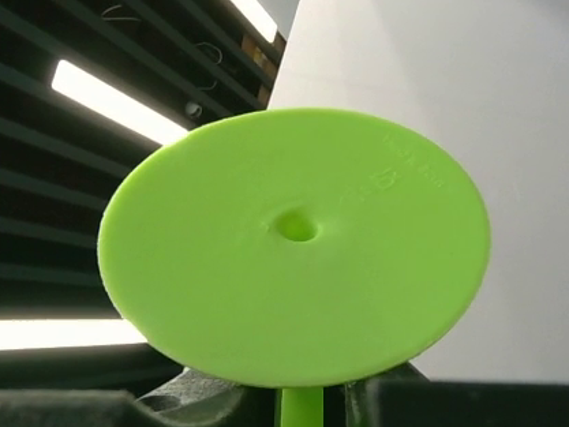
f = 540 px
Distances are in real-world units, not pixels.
the point at (25, 62) / the point at (523, 188) distance: 1.56 meters
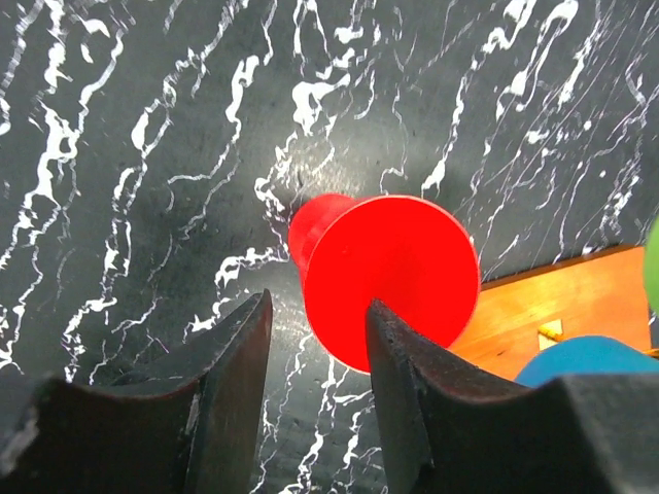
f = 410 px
the point at (224, 321) / the point at (318, 200) distance: 0.21 meters
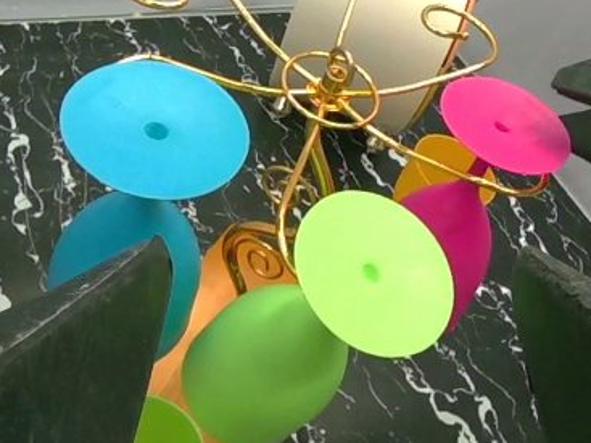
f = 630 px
the point at (466, 295) / the point at (343, 387) distance: 0.22 meters
